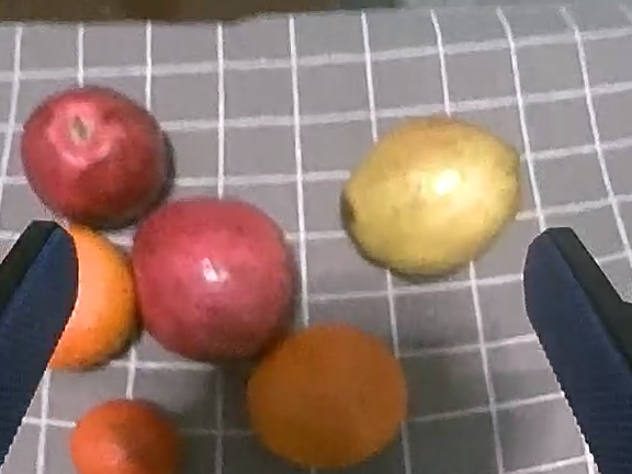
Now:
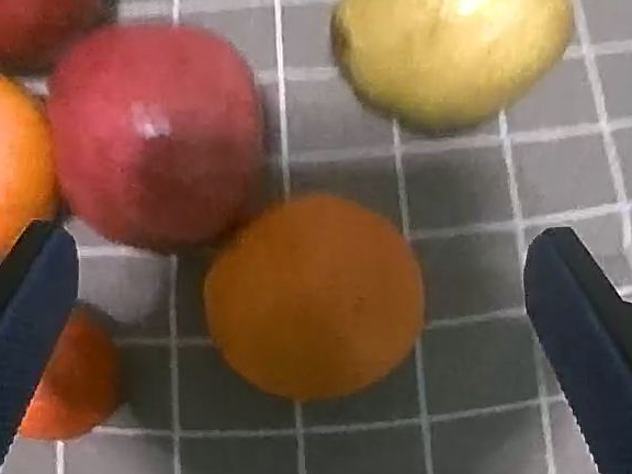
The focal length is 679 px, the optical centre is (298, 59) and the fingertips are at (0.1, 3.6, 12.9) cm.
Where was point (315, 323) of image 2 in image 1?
[328, 408]
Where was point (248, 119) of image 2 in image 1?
[281, 268]
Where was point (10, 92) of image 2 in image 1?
[97, 243]
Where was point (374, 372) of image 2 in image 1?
[372, 447]
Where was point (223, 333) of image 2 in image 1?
[260, 420]
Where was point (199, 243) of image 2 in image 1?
[244, 358]
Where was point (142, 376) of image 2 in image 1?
[194, 457]
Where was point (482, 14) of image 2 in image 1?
[451, 194]
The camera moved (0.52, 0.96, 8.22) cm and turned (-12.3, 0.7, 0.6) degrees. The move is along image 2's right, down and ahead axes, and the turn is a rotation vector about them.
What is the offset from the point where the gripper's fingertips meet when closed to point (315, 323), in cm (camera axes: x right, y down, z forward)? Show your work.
In image 1: (328, 408)
Lens distortion: too large to triangulate
Depth ≈ 17.0 cm
Right of the camera ≈ 0.4 cm
Down from the camera ≈ 7.0 cm
Offset = (right, down, depth) − fingertips = (0.4, 7.0, 17.0) − (0.1, 3.6, 12.9) = (0.3, 3.4, 4.1) cm
If I closed now, would that point be between the fingertips? no
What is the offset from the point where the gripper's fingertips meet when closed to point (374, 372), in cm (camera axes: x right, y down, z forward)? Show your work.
In image 1: (372, 447)
Lens distortion: too large to triangulate
Depth ≈ 17.2 cm
Right of the camera ≈ 2.1 cm
Down from the camera ≈ 8.6 cm
Offset = (right, down, depth) − fingertips = (2.1, 8.6, 17.2) − (0.1, 3.6, 12.9) = (2.0, 5.0, 4.3) cm
If I closed now, would that point be between the fingertips? no
